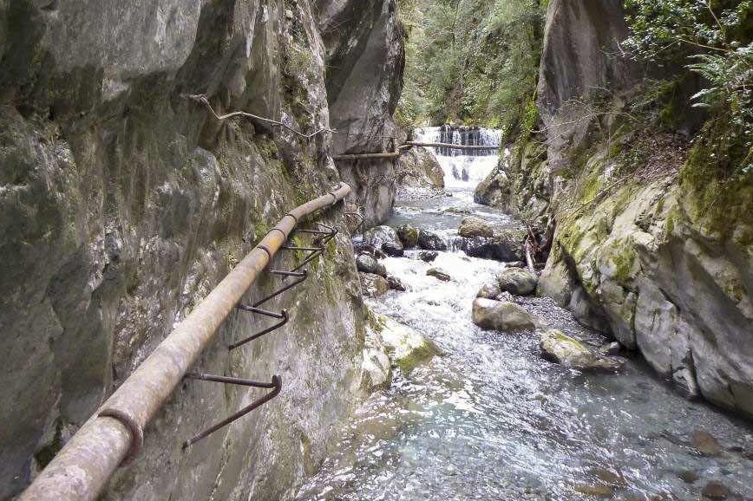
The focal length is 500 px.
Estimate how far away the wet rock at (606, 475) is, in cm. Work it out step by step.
Opposite edges: (589, 470), (624, 481)
Real size ≈ 30.2 cm
Size in the image = sqrt((624 - 589)^2 + (481 - 470)^2) = 37 px
Depth = focal length * real size / size in the image = 500 * 30.2 / 37 = 408.1 cm
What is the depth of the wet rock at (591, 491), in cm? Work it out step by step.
Opposite edges: (573, 486), (613, 491)
Real size ≈ 31.7 cm
Size in the image = sqrt((613 - 573)^2 + (491 - 486)^2) = 40 px
Depth = focal length * real size / size in the image = 500 * 31.7 / 40 = 396.2 cm
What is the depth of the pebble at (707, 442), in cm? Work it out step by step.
Opposite edges: (691, 445), (719, 445)
Real size ≈ 25.5 cm
Size in the image = 719 - 691 = 28 px
Depth = focal length * real size / size in the image = 500 * 25.5 / 28 = 455.4 cm
